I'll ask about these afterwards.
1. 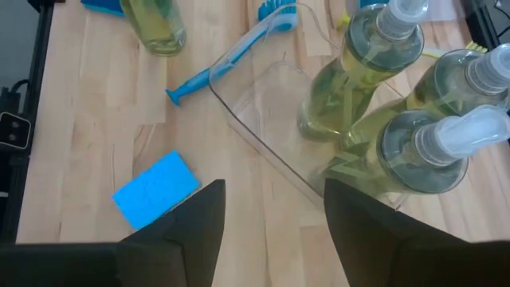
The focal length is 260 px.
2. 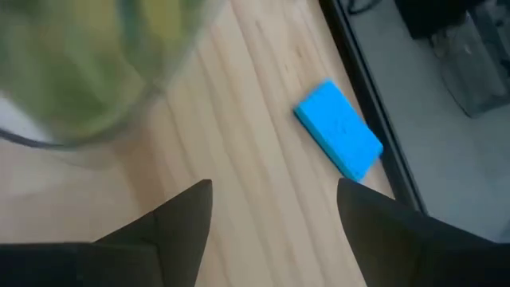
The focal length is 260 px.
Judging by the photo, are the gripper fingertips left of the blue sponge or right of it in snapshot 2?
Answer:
left
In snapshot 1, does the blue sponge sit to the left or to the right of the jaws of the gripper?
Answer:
left
